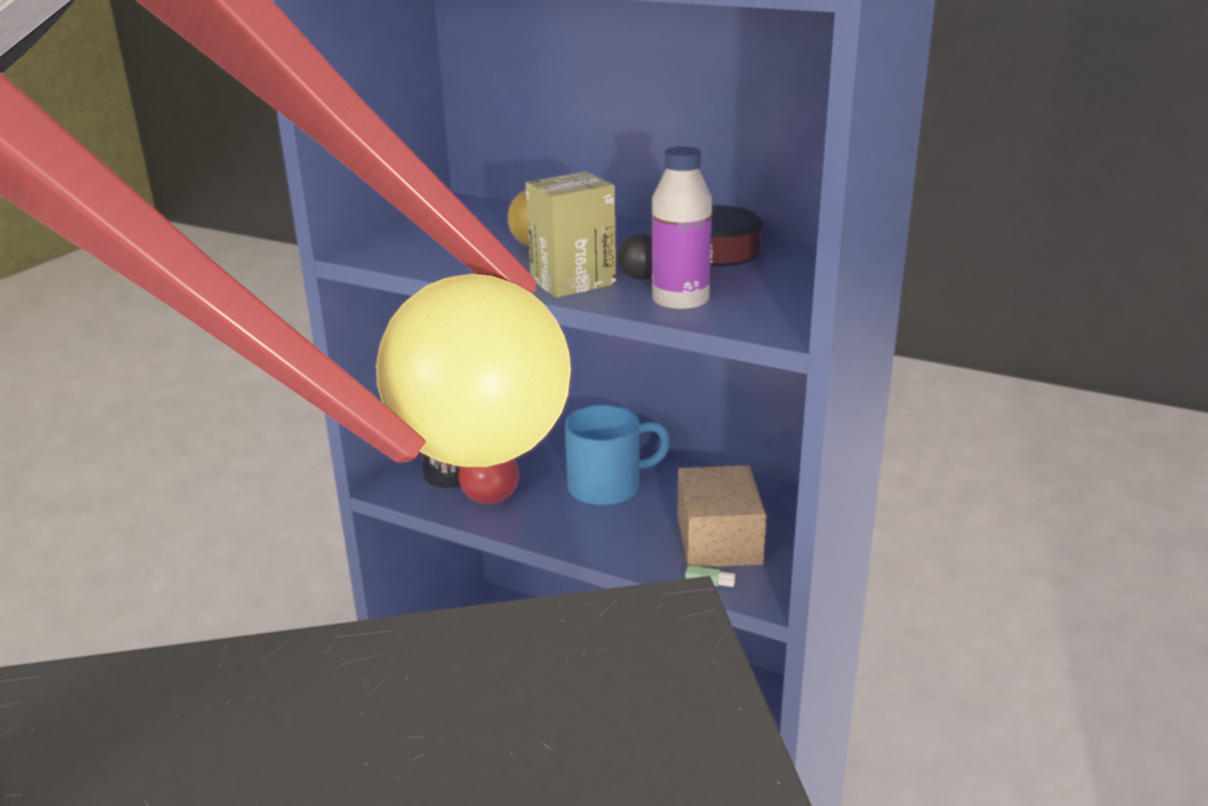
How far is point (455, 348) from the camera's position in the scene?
22.6 centimetres

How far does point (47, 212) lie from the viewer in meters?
0.211

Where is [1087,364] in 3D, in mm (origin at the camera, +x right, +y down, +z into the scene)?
(1139, -90, 2606)

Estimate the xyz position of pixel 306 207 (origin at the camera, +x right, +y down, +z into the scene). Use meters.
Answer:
(-0.287, -0.189, 1.068)

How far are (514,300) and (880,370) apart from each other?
883 millimetres

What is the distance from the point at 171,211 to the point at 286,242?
1.680ft

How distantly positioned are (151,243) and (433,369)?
58mm

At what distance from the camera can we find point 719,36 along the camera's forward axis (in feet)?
3.457

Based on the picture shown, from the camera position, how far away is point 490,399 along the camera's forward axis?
0.228 meters

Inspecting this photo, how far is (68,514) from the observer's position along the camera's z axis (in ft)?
7.368

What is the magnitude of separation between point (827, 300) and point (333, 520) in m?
1.561

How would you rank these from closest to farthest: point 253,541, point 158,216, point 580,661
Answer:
point 158,216 → point 580,661 → point 253,541

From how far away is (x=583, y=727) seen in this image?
57.5cm

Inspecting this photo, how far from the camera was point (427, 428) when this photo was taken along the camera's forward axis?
0.760 feet

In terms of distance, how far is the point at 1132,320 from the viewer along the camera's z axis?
2516mm

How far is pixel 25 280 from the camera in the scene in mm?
3396

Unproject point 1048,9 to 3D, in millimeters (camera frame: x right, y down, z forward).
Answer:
(932, -825, 2324)

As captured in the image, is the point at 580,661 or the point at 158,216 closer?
the point at 158,216

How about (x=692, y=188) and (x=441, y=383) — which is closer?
(x=441, y=383)

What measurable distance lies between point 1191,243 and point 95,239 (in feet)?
8.501

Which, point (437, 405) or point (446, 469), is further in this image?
point (446, 469)

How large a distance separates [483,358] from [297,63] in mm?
75

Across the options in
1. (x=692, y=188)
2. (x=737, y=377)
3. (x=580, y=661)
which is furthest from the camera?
(x=737, y=377)
